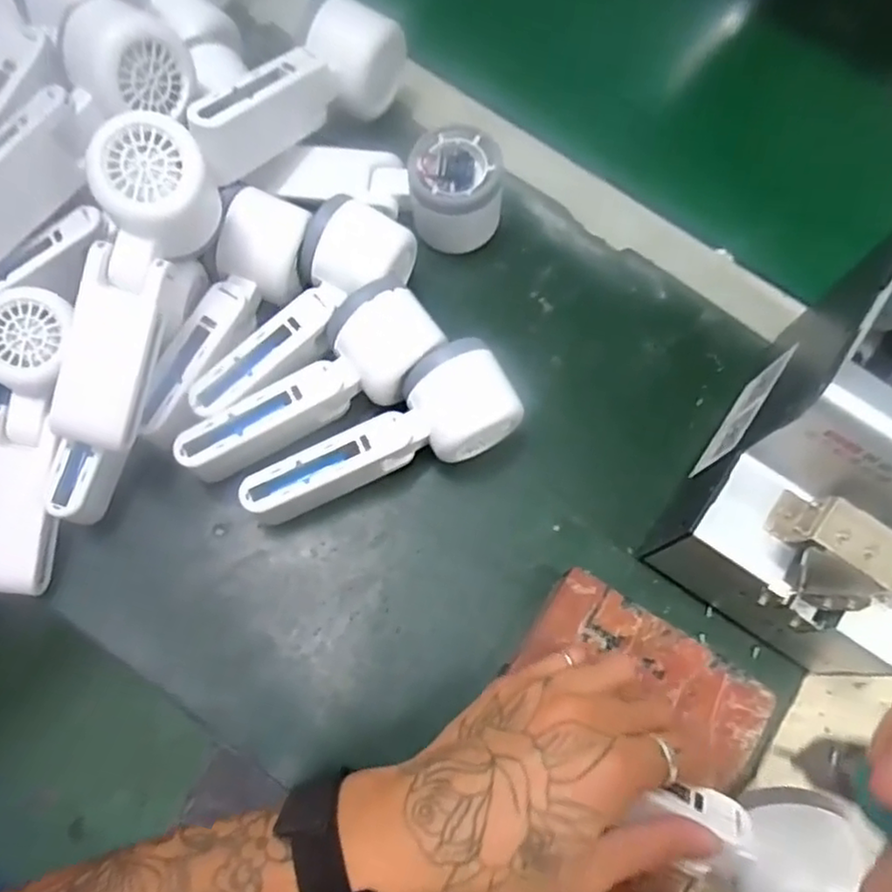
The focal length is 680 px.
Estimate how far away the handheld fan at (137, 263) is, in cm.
35.9
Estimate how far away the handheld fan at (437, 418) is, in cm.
39.9
